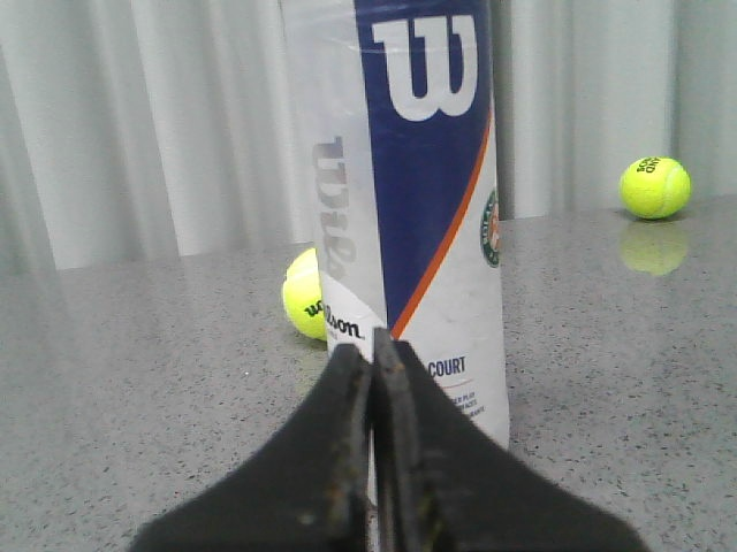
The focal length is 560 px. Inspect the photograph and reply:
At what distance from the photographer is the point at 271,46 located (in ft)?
1.997

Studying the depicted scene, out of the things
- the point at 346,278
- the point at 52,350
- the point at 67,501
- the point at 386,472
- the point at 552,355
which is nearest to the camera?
the point at 386,472

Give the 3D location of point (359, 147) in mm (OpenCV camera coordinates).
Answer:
(-3, -34, 187)

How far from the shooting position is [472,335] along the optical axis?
20.8cm

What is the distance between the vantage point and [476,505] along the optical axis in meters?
0.062

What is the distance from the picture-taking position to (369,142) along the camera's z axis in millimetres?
186

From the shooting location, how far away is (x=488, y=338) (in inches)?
8.47

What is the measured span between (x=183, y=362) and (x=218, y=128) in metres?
0.336

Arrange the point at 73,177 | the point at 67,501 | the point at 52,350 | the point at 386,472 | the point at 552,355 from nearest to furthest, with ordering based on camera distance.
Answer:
the point at 386,472, the point at 67,501, the point at 552,355, the point at 52,350, the point at 73,177

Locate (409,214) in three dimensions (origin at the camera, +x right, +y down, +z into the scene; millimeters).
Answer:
(14, -12, 191)

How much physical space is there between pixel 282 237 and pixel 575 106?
0.380 metres

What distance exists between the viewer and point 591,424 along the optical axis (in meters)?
0.279

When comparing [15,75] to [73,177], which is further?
[73,177]

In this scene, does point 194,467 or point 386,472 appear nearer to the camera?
point 386,472

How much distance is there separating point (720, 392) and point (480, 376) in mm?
160

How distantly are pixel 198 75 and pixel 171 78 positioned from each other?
3.0 centimetres

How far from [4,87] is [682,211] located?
745 mm

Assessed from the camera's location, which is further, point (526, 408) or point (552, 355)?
point (552, 355)

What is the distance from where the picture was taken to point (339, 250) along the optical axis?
204mm

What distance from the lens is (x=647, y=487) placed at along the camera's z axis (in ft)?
0.774

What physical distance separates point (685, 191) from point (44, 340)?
0.612 metres

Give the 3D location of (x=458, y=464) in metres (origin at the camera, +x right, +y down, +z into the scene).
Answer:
(0.011, 0.027, 0.072)

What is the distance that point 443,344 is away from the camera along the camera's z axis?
0.673 feet
